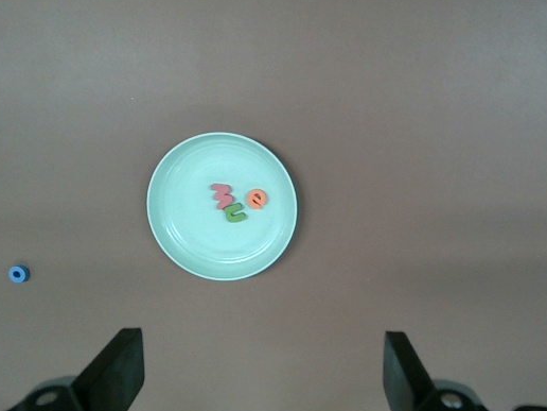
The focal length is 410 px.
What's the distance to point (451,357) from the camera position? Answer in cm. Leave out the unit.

58

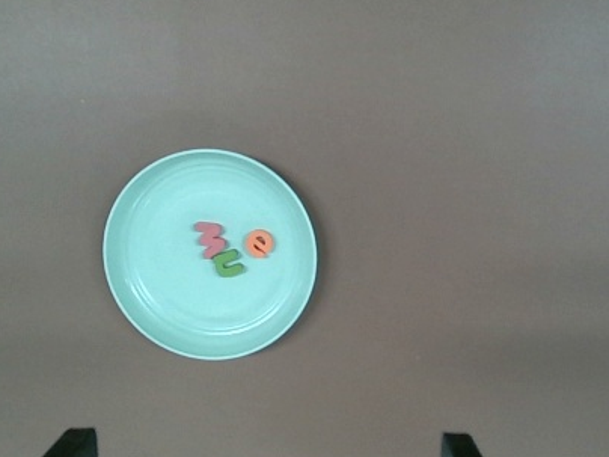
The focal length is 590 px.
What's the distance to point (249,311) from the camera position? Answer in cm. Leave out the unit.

56

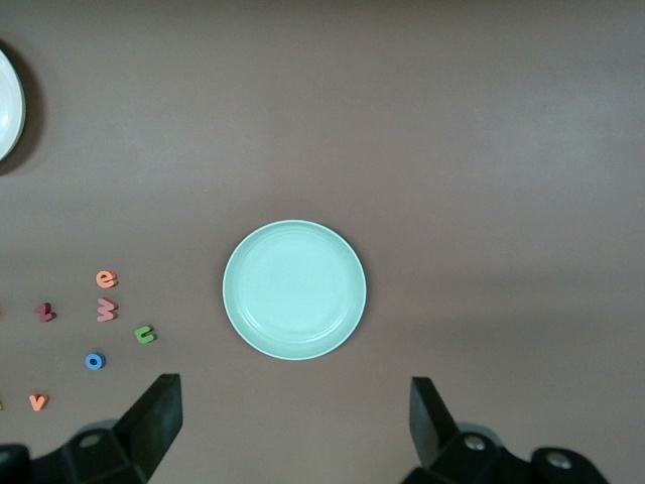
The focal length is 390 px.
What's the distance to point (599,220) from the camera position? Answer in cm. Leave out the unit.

54

